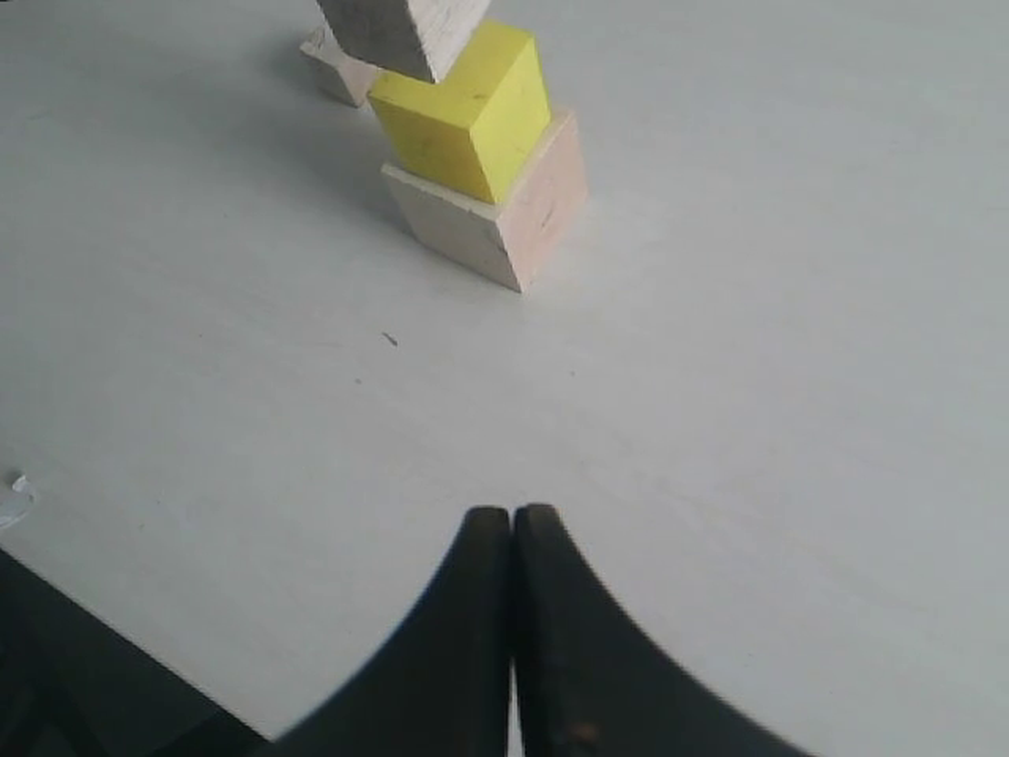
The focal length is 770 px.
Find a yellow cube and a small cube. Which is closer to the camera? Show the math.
Yellow cube: pixel (464, 133), depth ≈ 35.4 cm
Small cube: pixel (498, 240), depth ≈ 41.7 cm
Compare the depths: 35.4 < 41.7
Closer to the camera: yellow cube
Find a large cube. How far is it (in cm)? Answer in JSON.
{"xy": [415, 38], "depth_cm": 30.7}
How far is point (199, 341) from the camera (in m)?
0.503
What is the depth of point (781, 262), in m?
0.443
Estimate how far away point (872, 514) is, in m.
0.379
